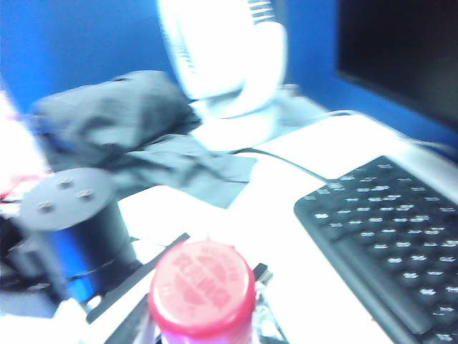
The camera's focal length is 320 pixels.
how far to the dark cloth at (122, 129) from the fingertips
43.5 cm
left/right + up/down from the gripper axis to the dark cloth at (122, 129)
left 16.6 cm; down 12.1 cm
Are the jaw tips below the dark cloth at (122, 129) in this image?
yes
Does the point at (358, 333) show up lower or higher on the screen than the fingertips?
lower
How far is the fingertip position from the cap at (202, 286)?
0.3 cm
